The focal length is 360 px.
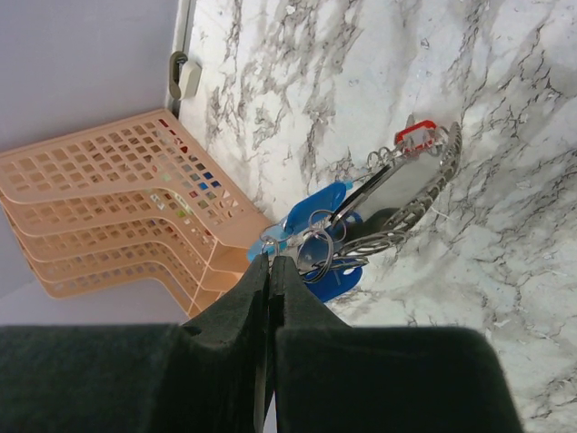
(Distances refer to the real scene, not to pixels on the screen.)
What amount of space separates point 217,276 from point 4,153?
14.18 inches

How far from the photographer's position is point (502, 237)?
12.93 inches

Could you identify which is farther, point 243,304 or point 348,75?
point 348,75

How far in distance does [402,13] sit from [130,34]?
0.364 m

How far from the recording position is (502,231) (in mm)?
325

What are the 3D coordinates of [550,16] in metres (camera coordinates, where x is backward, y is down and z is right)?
(-0.241, -0.136, 0.178)

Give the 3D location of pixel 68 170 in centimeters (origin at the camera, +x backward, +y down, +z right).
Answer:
(-49.1, -6.4, -30.4)

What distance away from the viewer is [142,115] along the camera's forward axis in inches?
23.36

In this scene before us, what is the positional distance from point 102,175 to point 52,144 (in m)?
0.082

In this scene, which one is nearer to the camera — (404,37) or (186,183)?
(404,37)

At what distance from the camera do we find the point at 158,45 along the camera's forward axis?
1.708 ft

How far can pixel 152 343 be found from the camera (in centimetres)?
3.3

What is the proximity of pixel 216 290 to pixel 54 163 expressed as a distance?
321mm

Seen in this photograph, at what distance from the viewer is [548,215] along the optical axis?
29.5 cm

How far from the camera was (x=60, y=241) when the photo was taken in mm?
582

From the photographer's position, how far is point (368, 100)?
359 millimetres

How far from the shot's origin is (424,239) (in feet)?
1.265

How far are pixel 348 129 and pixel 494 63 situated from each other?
152 millimetres

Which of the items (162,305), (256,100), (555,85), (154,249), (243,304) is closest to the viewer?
(243,304)

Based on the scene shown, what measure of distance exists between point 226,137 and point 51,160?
24.3 centimetres

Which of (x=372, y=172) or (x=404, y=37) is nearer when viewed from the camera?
(x=404, y=37)

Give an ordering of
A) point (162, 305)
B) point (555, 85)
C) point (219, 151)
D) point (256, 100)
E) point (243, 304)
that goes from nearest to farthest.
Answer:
point (243, 304), point (555, 85), point (256, 100), point (219, 151), point (162, 305)

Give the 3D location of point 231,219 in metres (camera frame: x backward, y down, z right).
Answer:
(-0.540, 0.004, -0.086)
